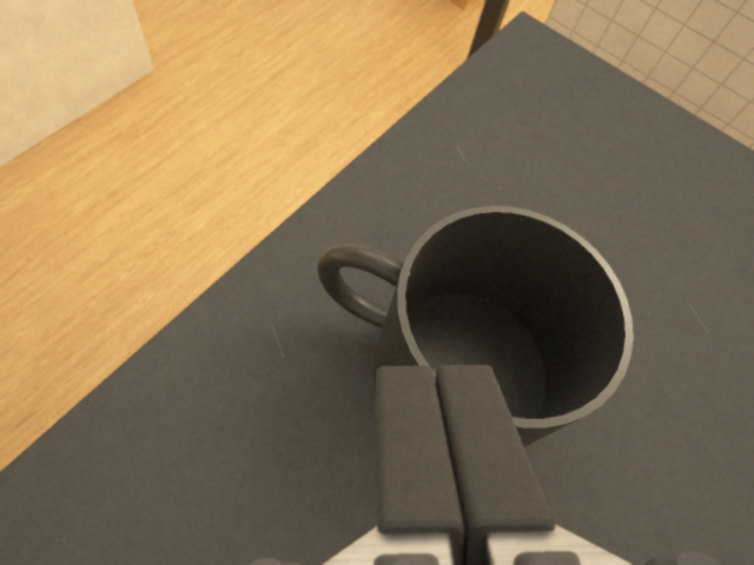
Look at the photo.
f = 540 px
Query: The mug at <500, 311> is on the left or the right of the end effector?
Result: right
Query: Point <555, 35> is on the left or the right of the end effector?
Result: right
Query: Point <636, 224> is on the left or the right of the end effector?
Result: right
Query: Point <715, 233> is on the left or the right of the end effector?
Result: right
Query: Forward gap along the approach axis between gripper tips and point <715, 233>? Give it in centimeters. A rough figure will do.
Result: 24 centimeters
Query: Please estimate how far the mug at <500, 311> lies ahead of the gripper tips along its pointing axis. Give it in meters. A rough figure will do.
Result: 0.18 meters
